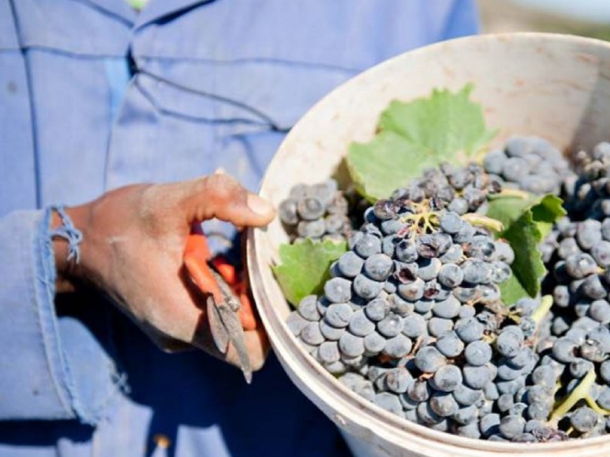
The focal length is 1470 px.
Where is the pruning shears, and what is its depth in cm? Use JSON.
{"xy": [221, 297], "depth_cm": 90.2}
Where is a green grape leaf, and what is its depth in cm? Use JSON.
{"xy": [418, 141], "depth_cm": 99.9}
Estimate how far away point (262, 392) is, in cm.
105.6
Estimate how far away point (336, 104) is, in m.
0.982
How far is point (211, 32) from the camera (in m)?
1.078
